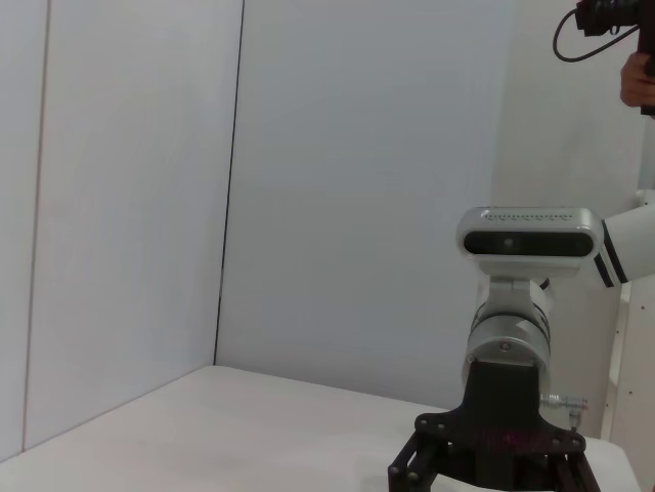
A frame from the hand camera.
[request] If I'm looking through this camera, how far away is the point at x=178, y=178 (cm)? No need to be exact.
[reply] 81
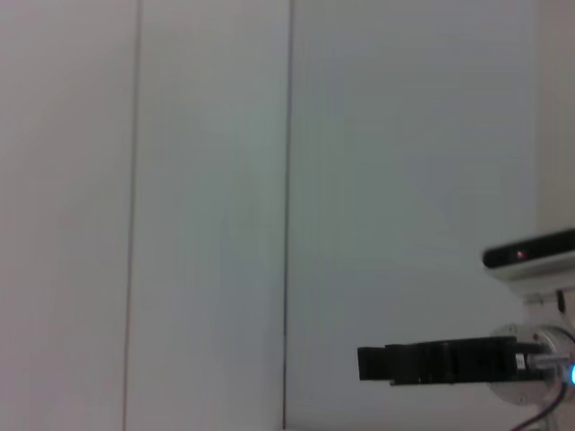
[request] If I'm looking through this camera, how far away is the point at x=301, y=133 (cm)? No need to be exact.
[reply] 92
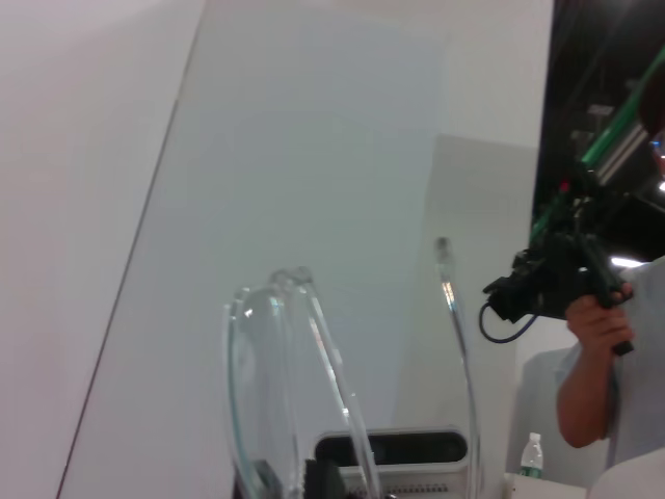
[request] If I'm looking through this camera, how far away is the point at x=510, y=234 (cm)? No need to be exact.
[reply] 204
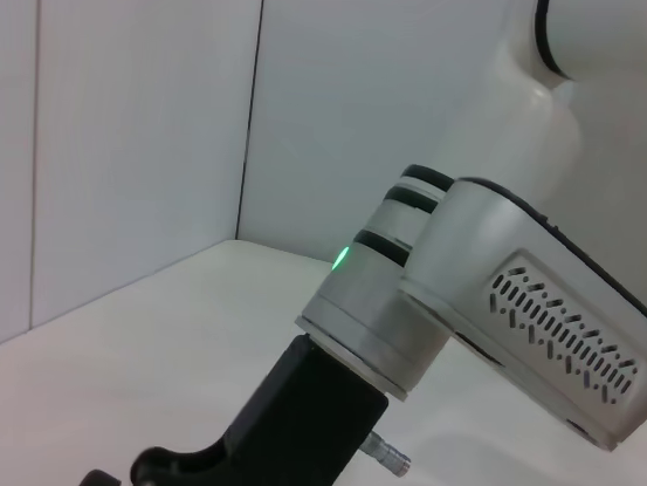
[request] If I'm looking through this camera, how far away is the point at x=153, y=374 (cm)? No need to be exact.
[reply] 59
